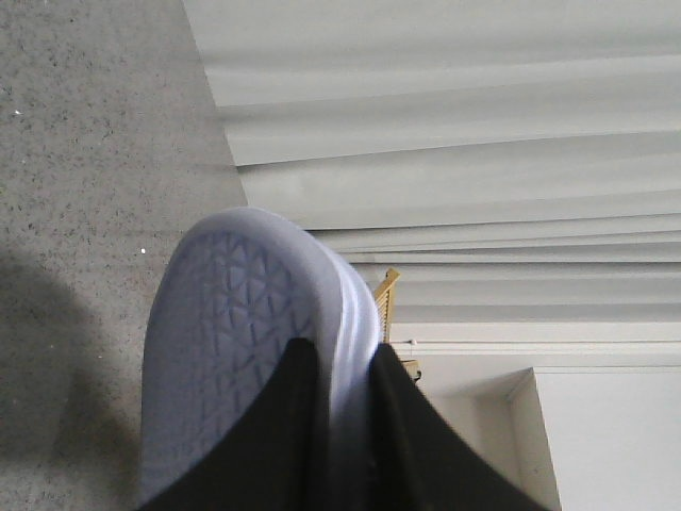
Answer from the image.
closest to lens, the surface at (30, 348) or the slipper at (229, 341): the slipper at (229, 341)
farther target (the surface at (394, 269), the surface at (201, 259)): the surface at (394, 269)
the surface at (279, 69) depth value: 27.5 inches
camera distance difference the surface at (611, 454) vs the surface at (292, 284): 53.5 inches
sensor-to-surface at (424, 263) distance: 46.4 inches
